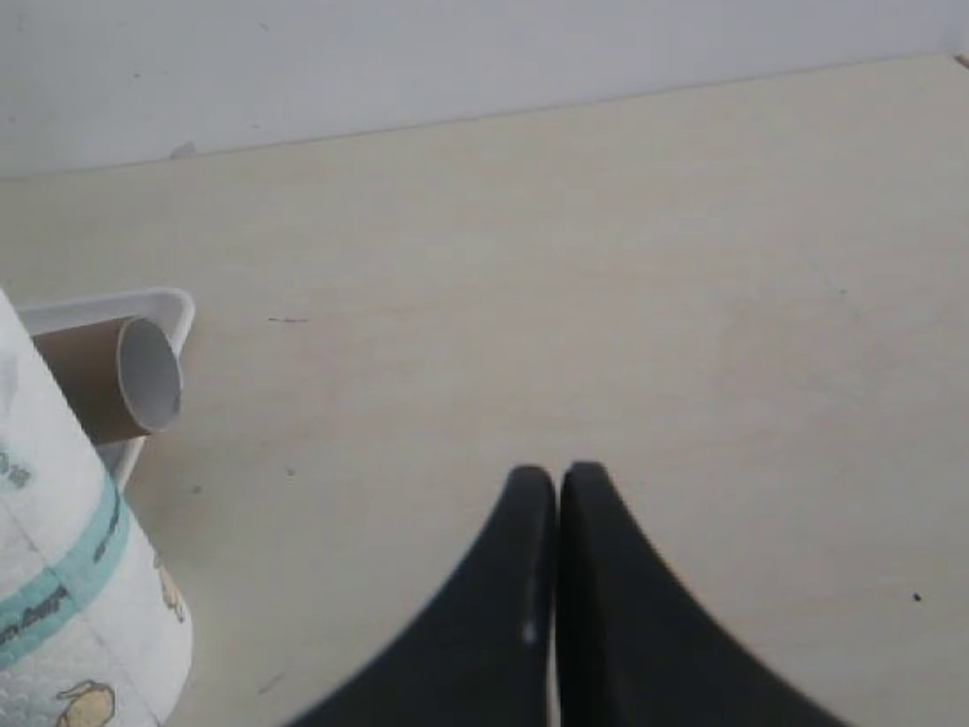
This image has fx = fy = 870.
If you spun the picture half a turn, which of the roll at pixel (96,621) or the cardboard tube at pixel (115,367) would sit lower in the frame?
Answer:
the cardboard tube
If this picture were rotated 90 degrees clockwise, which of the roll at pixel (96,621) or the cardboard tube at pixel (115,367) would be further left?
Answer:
the roll
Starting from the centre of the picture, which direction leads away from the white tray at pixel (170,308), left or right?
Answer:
right
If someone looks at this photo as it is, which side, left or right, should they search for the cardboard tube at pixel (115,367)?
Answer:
left
